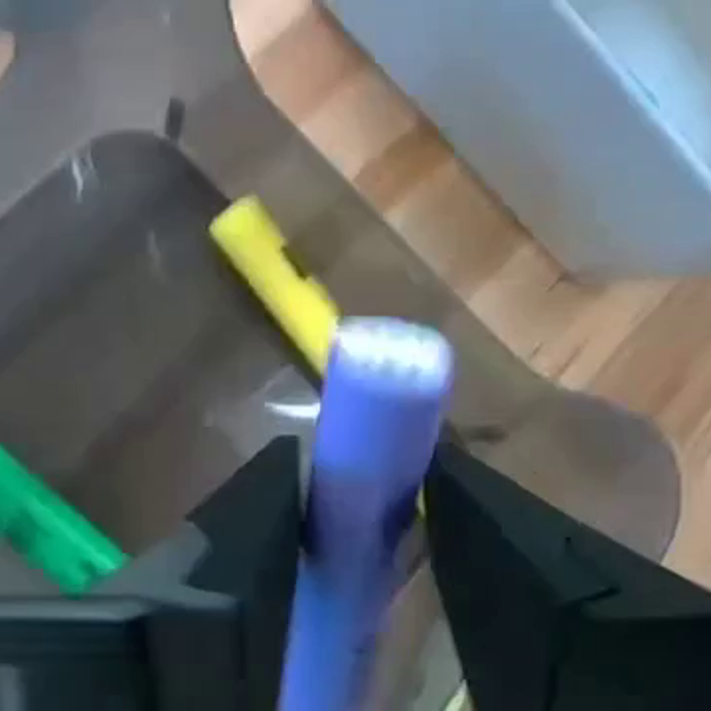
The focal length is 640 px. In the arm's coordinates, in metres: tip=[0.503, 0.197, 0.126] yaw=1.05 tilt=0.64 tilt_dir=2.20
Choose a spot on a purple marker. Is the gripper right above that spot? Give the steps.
Purple marker: pixel (360, 427)
Going straight down, the gripper lands at: (376, 474)
Offset right in the image ≈ -0.010 m
Offset up in the image ≈ 0.005 m
Image right, in the arm's axes = (cos(yaw), sin(yaw)) = (cos(1.05), sin(1.05)) = (0.498, 0.867)
Image up, in the arm's axes = (-sin(yaw), cos(yaw)) = (-0.867, 0.498)
Move = offset right * image right + offset up * image up = -0.010 * (0.498, 0.867) + 0.005 * (-0.867, 0.498) = (-0.009, -0.006) m
New position = tip + move = (0.503, 0.197) + (-0.009, -0.006) = (0.494, 0.191) m
Length of the move = sqrt((-0.009)^2 + (-0.006)^2) = 0.011 m
Lined up (within 0.02 m)? 0.011 < 0.02, so yes
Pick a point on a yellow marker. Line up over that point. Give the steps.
Yellow marker: pixel (271, 297)
Going straight down, the gripper lands at: (376, 474)
Offset right in the image ≈ -0.001 m
Offset up in the image ≈ 0.058 m
Image right, in the arm's axes = (cos(yaw), sin(yaw)) = (cos(1.05), sin(1.05)) = (0.498, 0.867)
Image up, in the arm's axes = (-sin(yaw), cos(yaw)) = (-0.867, 0.498)
Move = offset right * image right + offset up * image up = -0.001 * (0.498, 0.867) + 0.058 * (-0.867, 0.498) = (-0.051, 0.028) m
New position = tip + move = (0.503, 0.197) + (-0.051, 0.028) = (0.452, 0.225) m
Length of the move = sqrt((-0.051)^2 + 0.028^2) = 0.058 m
Lined up before moving (within 0.02 m)? 0.058 >= 0.02, so no
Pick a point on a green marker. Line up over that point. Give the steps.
Green marker: pixel (28, 516)
Going straight down, the gripper lands at: (376, 474)
Offset right in the image ≈ -0.065 m
Offset up in the image ≈ -0.007 m
Image right, in the arm's axes = (cos(yaw), sin(yaw)) = (cos(1.05), sin(1.05)) = (0.498, 0.867)
Image up, in the arm's axes = (-sin(yaw), cos(yaw)) = (-0.867, 0.498)
Move = offset right * image right + offset up * image up = -0.065 * (0.498, 0.867) + (-0.007) * (-0.867, 0.498) = (-0.026, -0.060) m
New position = tip + move = (0.503, 0.197) + (-0.026, -0.060) = (0.477, 0.137) m
Length of the move = sqrt((-0.026)^2 + (-0.060)^2) = 0.065 m
Lined up before moving (within 0.02 m)? 0.065 >= 0.02, so no
